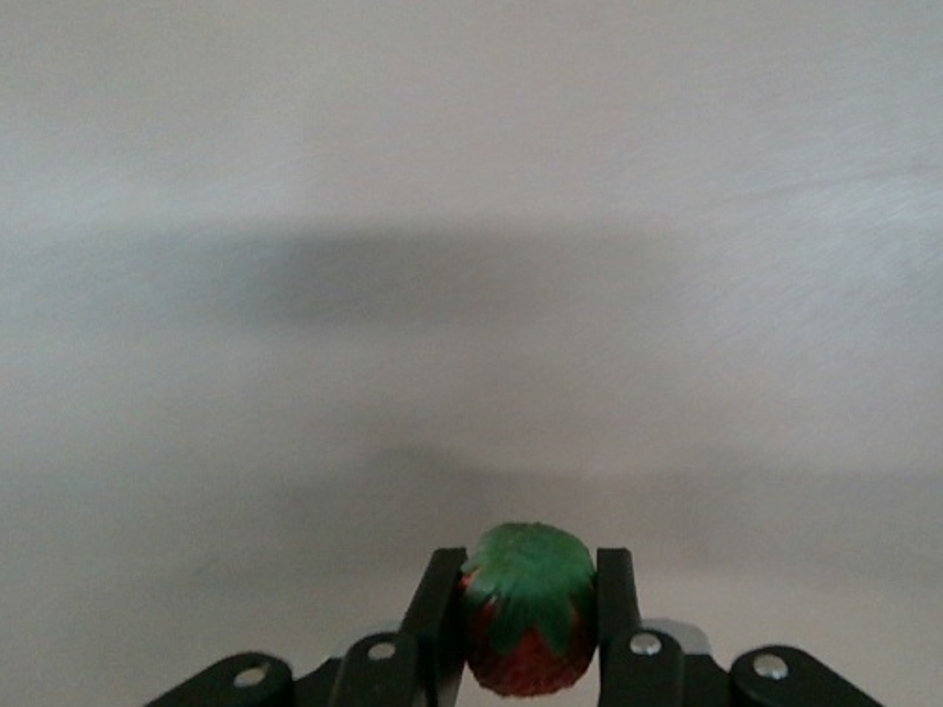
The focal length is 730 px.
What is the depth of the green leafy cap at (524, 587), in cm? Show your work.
True size ≈ 2.4 cm
Opposite edges: (468, 586), (593, 590)
Apparent size = √((593 − 468)² + (590 − 586)²) = 125 px
Depth = focal length × true size ÷ apparent size = 730 × 2.4 ÷ 125 = 14.0 cm
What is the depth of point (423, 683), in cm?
12.1
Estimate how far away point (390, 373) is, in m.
0.224
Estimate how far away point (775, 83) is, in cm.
21.0
